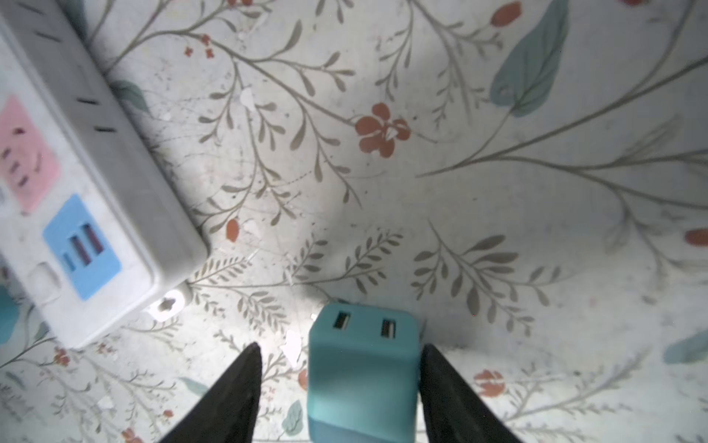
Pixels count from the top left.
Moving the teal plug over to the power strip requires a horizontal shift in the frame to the left.
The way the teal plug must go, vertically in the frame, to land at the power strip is up.
